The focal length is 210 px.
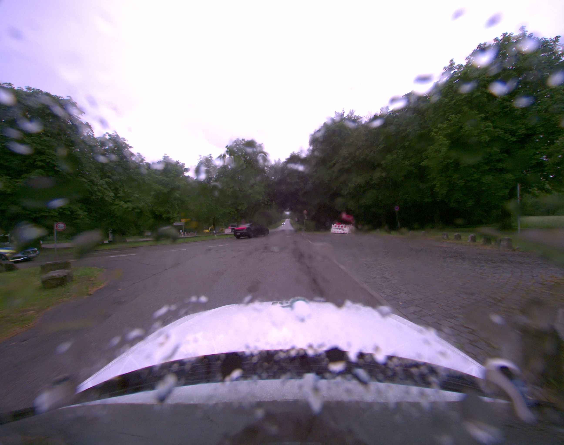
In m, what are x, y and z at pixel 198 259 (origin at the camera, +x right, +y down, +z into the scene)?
(-4.11, 1.78, 9.96)

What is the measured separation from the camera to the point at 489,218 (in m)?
31.1

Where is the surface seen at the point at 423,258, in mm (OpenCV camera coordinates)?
(5188, 1405, 7975)

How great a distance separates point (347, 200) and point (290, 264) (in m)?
27.2

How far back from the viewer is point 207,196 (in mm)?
34461

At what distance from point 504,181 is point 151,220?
42.7 meters

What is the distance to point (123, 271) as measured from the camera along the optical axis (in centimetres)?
839

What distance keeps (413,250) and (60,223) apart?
27820mm

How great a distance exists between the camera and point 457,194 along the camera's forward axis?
771 inches

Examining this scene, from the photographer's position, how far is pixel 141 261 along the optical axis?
10.8 metres

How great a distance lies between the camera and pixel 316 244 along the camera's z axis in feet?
45.3

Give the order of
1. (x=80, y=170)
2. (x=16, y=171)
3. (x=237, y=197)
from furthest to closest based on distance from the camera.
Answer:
(x=237, y=197), (x=80, y=170), (x=16, y=171)

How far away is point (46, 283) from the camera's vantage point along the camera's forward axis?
584 centimetres

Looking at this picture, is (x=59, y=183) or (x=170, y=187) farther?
(x=170, y=187)

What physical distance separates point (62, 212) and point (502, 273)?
31.7 m

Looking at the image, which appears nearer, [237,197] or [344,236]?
[344,236]

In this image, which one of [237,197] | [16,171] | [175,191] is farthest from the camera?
[237,197]

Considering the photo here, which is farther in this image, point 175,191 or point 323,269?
point 175,191

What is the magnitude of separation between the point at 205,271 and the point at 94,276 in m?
3.73

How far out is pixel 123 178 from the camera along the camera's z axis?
89.7 feet

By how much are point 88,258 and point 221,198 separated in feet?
76.5

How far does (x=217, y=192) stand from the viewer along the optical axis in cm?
4129

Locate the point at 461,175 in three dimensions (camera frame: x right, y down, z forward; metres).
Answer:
(15.75, -4.04, 18.90)
